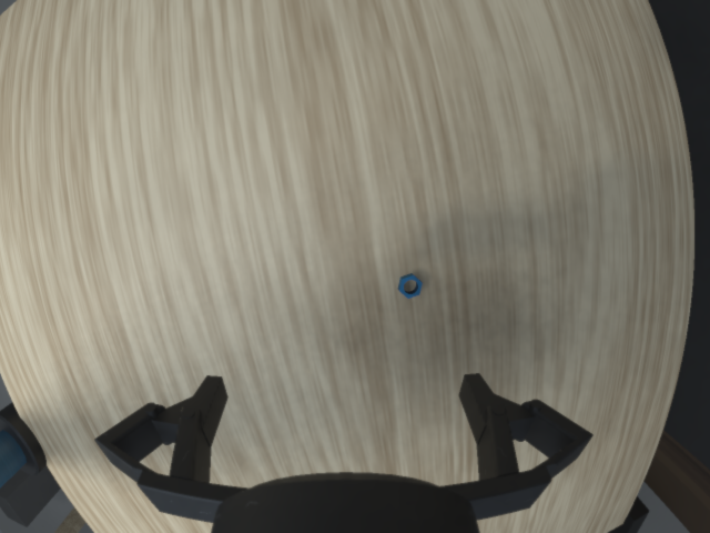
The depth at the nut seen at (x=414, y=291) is 20 centimeters.
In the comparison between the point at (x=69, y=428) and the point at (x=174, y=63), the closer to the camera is the point at (x=174, y=63).
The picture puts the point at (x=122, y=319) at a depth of 21 centimeters.
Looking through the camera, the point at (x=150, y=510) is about 25 centimeters away.
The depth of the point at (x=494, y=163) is 20 centimeters.
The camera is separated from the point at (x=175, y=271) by 20 centimeters.
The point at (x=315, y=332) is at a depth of 21 centimeters.
